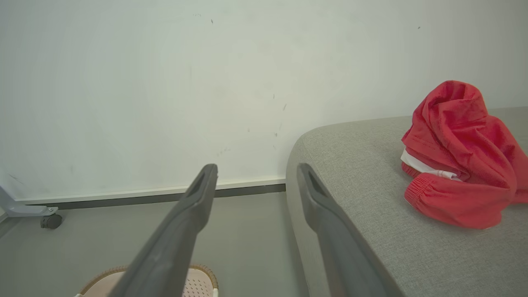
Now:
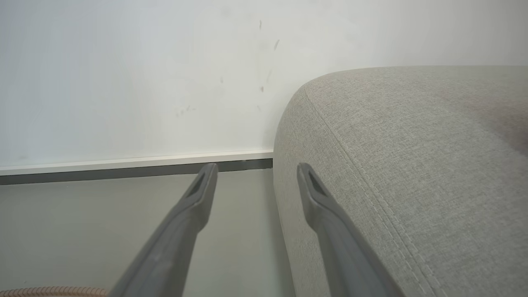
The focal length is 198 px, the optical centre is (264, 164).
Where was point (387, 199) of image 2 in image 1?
[334, 195]
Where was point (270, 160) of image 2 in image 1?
[284, 185]
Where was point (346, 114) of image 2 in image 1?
[322, 155]
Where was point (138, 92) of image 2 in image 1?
[193, 141]
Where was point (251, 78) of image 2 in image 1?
[268, 129]
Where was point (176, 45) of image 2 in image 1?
[220, 112]
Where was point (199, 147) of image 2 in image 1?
[232, 176]
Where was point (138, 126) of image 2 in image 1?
[190, 163]
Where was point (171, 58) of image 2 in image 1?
[217, 119]
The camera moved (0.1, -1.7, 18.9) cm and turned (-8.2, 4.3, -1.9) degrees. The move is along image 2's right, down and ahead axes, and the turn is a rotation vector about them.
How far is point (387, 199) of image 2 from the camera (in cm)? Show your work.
Match in image 1: (334, 195)
Lens distortion: small
With the camera's turn undone = (334, 195) rotated by (8.2, -4.3, 1.9) degrees = (316, 168)
Disparity in x = 316 - 387 = -71 px
Pixels from centre = 316 - 264 = 52 px
Depth = (focal length * move right - pixels from centre * move ahead) / disparity = (198 * 0.1 - 52 * 18.9) / (-71) = (19.8 - 982.8) / (-71) = -963 / (-71) = 13.6 cm
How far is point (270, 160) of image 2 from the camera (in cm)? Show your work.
Match in image 1: (284, 185)
Lens distortion: small
With the camera's turn undone = (284, 185) rotated by (8.2, -4.3, 1.9) degrees = (269, 157)
Disparity in y = 157 - 160 = -3 px, too small to triangulate
Depth by eye: about 57.7 cm
